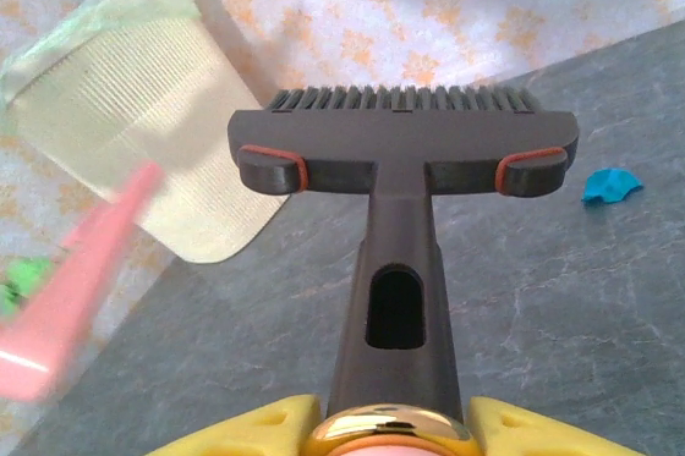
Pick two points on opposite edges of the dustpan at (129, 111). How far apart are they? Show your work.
Physical span ≈ 31.2 cm
Edges: (71, 16), (221, 259)
Apparent span = √((221 − 71)² + (259 − 16)²) = 286 px
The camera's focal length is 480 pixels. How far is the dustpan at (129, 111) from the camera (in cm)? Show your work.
Distance from the camera = focal length × physical span / apparent span = 480 × 31.2 / 286 = 52.4 cm
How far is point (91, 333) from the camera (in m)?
0.704
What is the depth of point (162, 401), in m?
0.472
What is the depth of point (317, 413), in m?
0.091
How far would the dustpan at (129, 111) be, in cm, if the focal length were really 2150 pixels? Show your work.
Distance from the camera = focal length × physical span / apparent span = 2150 × 31.2 / 286 = 234.5 cm
